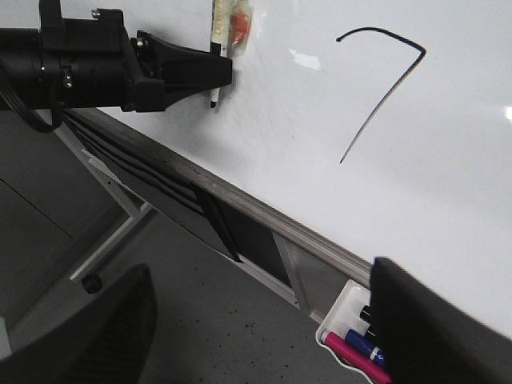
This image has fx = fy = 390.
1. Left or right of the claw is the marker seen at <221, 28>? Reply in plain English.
For alignment with the marker seen at <221, 28>, the direction of travel is left.
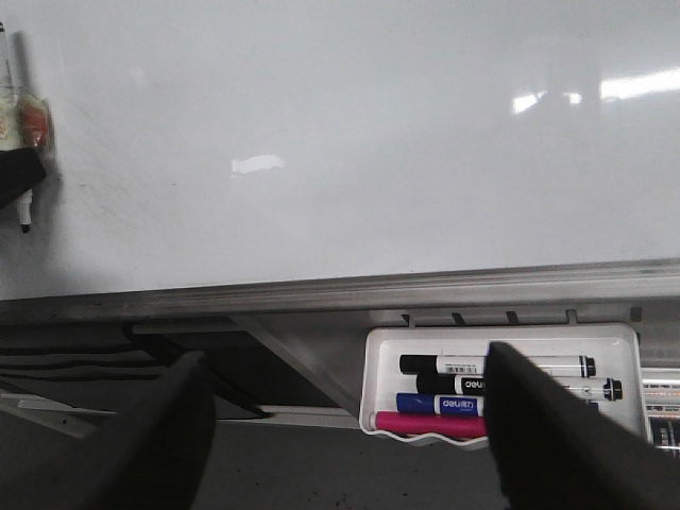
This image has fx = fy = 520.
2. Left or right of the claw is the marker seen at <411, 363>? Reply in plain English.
For alignment with the marker seen at <411, 363>, the direction of travel is right.
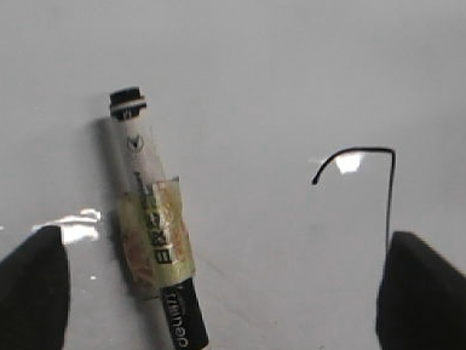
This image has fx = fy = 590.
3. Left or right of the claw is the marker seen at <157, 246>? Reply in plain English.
For alignment with the marker seen at <157, 246>, the direction of travel is left.
